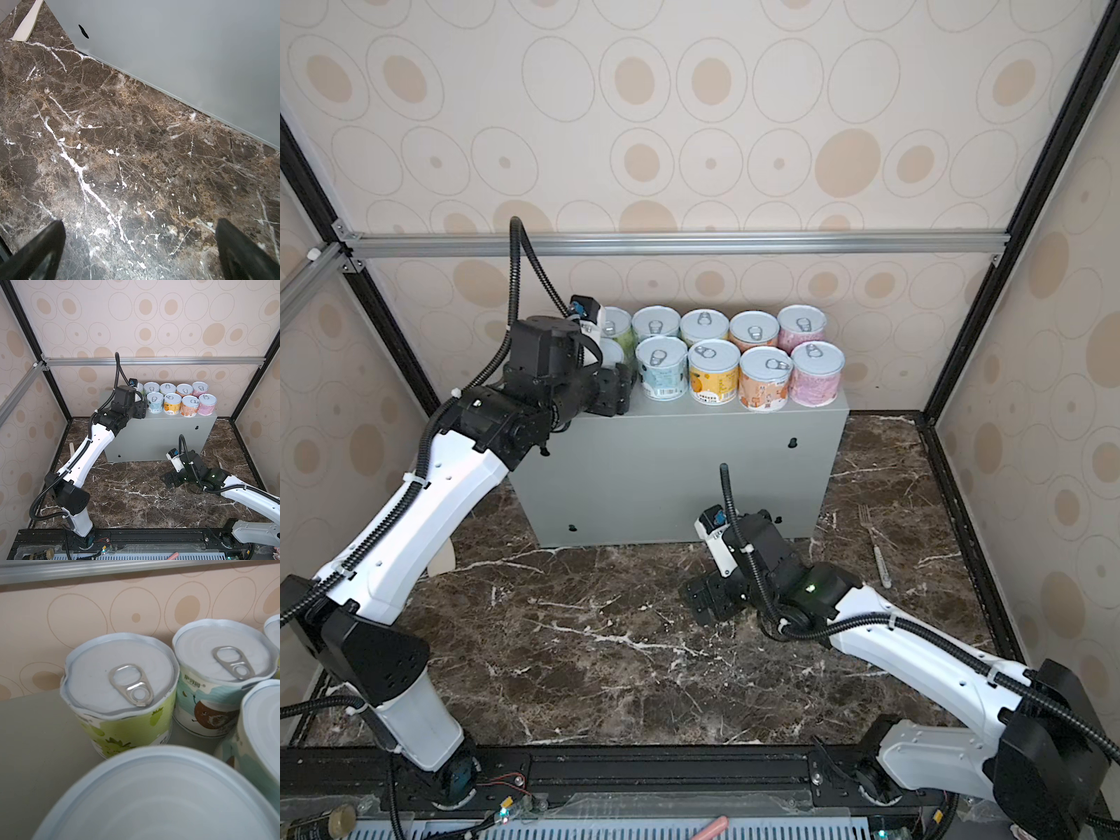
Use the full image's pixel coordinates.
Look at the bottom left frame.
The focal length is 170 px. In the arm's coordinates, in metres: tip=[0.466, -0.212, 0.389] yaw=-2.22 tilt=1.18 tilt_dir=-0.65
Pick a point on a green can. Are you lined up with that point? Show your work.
Green can: pixel (122, 693)
Spot straight below the gripper: (160, 803)
Error right in the picture ~ -0.022 m
Error up in the picture ~ 0.044 m
Picture right, in the arm's axes = (cos(yaw), sin(yaw)) = (cos(-2.22), sin(-2.22)) = (-0.605, -0.797)
Picture up, in the arm's axes = (-sin(yaw), cos(yaw)) = (0.797, -0.605)
Move = error right * picture right + error up * picture up = -0.022 * (-0.605, -0.797) + 0.044 * (0.797, -0.605) = (0.048, -0.009) m
New position = tip + move = (0.466, -0.212) + (0.048, -0.009) = (0.514, -0.221) m
Length of the move = sqrt(0.048**2 + (-0.009)**2) = 0.049 m
Lined up (within 0.02 m)? 0.049 >= 0.02, so no
